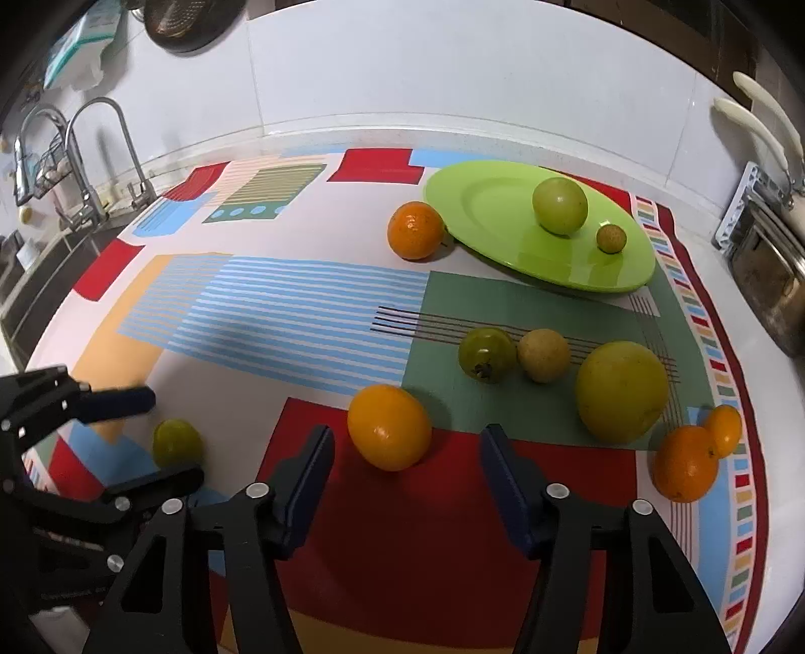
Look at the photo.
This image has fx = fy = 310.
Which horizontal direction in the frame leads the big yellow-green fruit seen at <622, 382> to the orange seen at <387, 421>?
left
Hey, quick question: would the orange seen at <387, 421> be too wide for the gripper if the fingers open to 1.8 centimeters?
yes
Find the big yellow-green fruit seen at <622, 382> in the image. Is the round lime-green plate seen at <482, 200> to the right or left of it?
left
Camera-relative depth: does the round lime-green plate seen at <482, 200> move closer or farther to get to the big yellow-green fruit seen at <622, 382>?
closer
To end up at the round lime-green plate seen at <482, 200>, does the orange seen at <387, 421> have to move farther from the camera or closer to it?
farther
